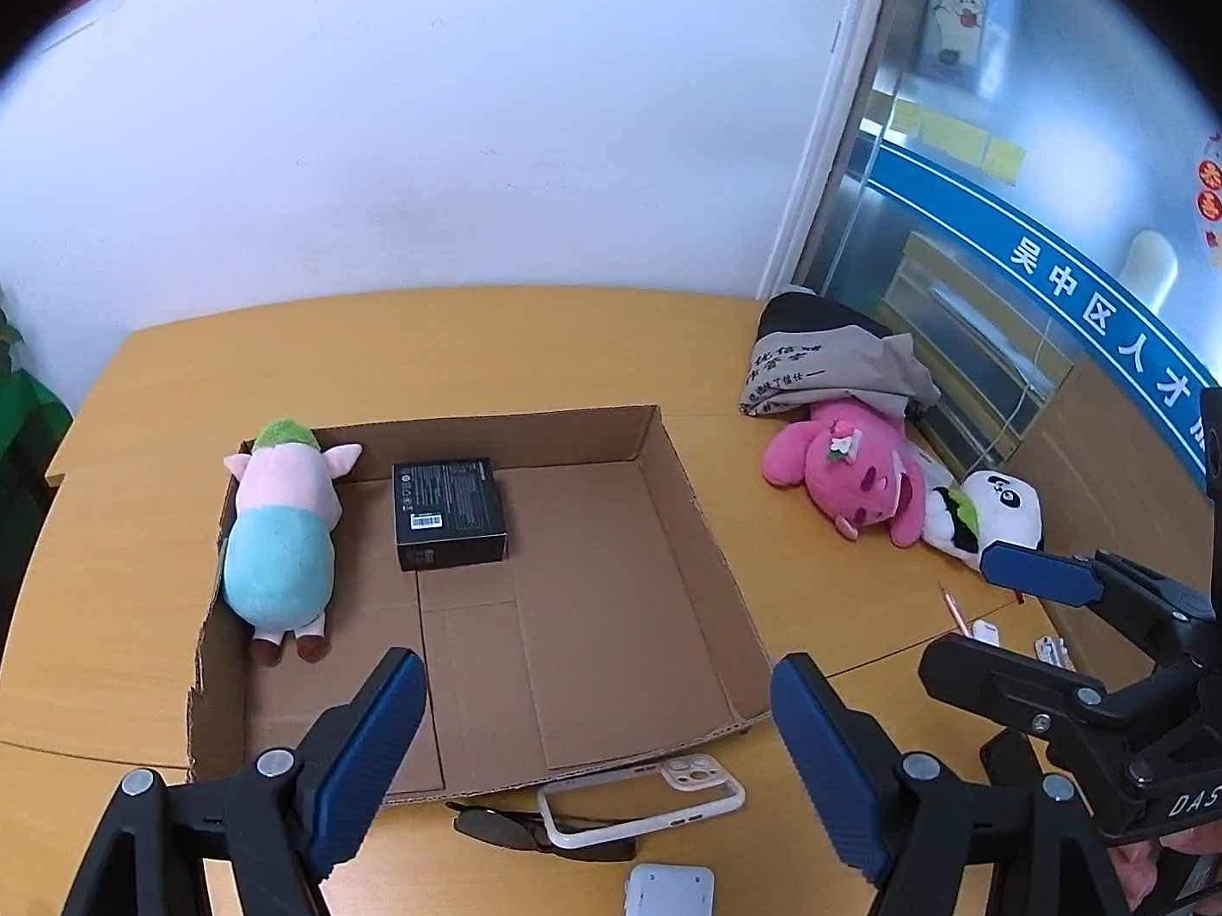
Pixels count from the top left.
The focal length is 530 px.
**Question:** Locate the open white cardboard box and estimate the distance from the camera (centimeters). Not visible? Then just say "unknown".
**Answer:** unknown

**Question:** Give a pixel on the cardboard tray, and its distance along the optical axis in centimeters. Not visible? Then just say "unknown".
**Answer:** 684,507, 49.1 cm

